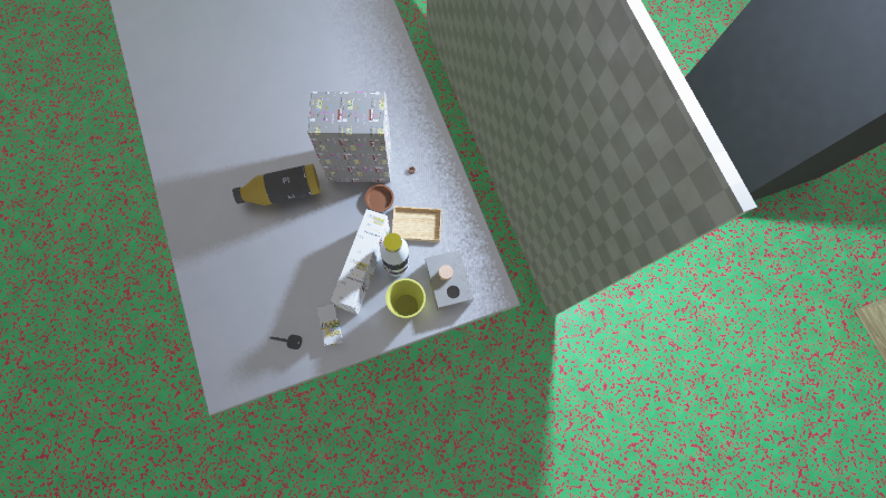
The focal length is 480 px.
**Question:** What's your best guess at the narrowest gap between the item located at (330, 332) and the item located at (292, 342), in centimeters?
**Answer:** 4

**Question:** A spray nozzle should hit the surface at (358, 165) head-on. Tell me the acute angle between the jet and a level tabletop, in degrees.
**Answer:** 0

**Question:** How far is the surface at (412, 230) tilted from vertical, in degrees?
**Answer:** 90

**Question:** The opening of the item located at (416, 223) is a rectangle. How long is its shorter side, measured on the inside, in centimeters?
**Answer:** 6

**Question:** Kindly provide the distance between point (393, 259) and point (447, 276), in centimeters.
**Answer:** 11

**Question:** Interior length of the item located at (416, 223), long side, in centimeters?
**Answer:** 9

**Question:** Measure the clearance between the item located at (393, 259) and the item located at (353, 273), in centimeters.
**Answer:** 1

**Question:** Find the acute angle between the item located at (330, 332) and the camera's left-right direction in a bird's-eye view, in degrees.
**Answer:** 75

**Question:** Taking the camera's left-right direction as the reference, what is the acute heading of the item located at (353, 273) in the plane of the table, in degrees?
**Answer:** 72

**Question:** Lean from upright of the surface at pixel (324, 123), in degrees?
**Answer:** 90

